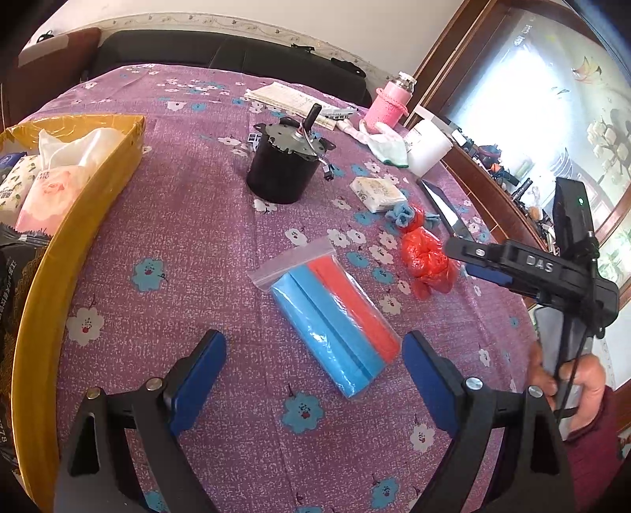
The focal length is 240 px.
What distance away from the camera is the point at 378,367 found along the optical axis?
0.125 m

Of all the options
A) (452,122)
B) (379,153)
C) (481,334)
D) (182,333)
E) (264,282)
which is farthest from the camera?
(452,122)

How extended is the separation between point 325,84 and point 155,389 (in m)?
1.634

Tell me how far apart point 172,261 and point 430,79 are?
1.847m

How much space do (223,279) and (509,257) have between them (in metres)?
0.191

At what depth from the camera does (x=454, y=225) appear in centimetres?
35.9

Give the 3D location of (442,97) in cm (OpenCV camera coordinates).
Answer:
(81.1, -105.9, 109.9)

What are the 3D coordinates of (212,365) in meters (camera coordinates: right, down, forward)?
(-0.044, 0.043, 0.092)

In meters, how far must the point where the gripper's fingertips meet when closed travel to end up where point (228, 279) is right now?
0.059

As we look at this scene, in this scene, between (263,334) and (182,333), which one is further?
(263,334)

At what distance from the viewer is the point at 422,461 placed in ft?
0.362

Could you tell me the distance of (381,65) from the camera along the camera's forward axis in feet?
4.252

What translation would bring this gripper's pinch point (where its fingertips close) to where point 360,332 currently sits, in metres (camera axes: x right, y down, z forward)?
(0.028, 0.004, 0.006)

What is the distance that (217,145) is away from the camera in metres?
0.222

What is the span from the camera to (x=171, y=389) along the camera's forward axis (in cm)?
6.3

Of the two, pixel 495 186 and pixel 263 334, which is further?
pixel 495 186

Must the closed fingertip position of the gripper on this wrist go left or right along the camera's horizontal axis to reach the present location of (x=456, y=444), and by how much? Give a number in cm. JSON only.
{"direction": "right", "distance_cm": 3.8}

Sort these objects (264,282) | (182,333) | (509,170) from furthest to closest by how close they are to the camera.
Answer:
(509,170) > (264,282) > (182,333)

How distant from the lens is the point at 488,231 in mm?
395

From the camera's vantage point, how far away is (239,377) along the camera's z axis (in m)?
0.110

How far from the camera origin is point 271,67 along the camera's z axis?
1.045 meters

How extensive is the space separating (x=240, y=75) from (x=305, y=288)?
61.1 centimetres

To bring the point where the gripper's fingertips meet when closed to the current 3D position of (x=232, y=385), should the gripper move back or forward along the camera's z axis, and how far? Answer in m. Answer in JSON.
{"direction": "back", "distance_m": 0.025}

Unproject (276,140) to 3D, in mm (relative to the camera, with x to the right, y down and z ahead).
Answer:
(-30, -99, 173)

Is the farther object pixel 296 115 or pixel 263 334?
pixel 296 115

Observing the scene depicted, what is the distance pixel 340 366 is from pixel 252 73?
1.507 meters

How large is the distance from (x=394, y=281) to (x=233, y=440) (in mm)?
176
